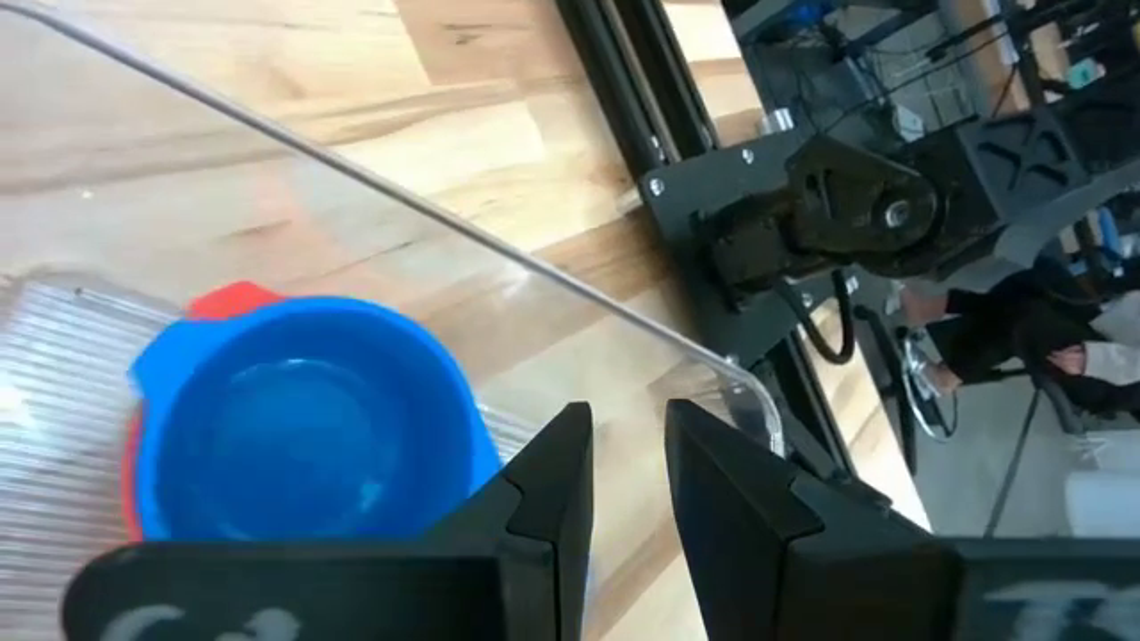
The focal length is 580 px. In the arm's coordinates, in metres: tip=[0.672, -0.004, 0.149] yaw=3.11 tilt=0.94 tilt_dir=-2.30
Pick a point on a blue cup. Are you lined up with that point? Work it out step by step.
Blue cup: at (314, 438)
Spot straight below the gripper: (398, 462)
Gap right in the image ~ -0.021 m
Gap up in the image ~ 0.007 m
Image right, in the arm's axes = (cos(yaw), sin(yaw)) = (cos(3.11), sin(3.11)) = (-1.000, 0.032)
Image up, in the arm's axes = (-sin(yaw), cos(yaw)) = (-0.032, -1.000)
Move = gap right * image right + gap up * image up = -0.021 * (-1.000, 0.032) + 0.007 * (-0.032, -1.000) = (0.021, -0.008) m
Goal = tip + move = (0.672, -0.004) + (0.021, -0.008) = (0.693, -0.012) m
Length of the move = sqrt(0.021**2 + (-0.008)**2) = 0.022 m
Lined up (within 0.02 m)? 0.022 >= 0.02, so no
